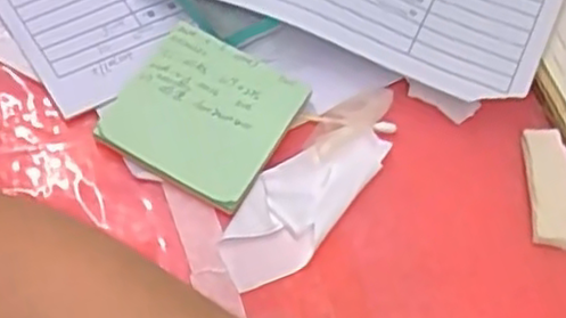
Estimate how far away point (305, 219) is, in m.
0.359
